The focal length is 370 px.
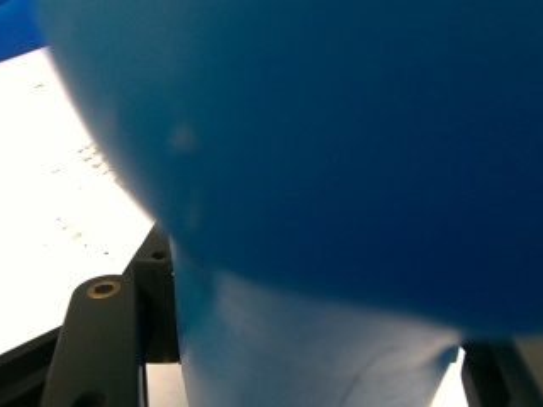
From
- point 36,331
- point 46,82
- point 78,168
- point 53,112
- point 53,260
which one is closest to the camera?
point 36,331

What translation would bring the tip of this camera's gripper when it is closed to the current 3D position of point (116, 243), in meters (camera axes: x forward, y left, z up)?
(0.079, 0.085, -0.015)

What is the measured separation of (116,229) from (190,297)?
147 millimetres

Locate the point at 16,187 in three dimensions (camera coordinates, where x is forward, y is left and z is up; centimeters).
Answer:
(22.0, 15.9, 1.0)

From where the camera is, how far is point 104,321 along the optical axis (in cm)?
6.5

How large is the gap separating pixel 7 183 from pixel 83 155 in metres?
0.05

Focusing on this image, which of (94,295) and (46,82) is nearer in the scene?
(94,295)

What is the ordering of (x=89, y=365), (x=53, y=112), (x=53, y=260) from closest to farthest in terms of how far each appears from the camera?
(x=89, y=365), (x=53, y=260), (x=53, y=112)

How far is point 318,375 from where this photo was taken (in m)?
0.07

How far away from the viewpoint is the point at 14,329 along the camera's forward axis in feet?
0.51

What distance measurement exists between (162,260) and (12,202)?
180 millimetres

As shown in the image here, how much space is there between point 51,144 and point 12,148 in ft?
0.09

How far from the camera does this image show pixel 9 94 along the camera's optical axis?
0.989ft

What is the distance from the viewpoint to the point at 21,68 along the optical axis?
1.103 ft

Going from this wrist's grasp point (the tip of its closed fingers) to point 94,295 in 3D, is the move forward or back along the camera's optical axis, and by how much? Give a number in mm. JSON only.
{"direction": "back", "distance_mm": 40}

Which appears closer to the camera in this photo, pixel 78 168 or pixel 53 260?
pixel 53 260

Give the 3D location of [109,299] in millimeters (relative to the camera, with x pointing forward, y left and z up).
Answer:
(72, 32, -19)

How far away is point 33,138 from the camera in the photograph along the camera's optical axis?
0.26 metres

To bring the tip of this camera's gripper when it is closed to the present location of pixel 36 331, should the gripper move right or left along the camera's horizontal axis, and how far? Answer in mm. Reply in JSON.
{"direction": "left", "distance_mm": 106}

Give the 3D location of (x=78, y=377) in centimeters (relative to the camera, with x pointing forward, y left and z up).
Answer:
(5.2, 2.8, -2.5)

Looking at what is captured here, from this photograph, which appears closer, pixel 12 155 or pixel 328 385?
pixel 328 385

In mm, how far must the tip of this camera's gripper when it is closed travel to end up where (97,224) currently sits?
133

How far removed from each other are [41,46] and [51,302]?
0.32 metres

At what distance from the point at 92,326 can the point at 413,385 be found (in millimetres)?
63

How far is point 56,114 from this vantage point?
280 mm

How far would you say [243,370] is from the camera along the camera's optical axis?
0.07 metres

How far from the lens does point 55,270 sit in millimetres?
178
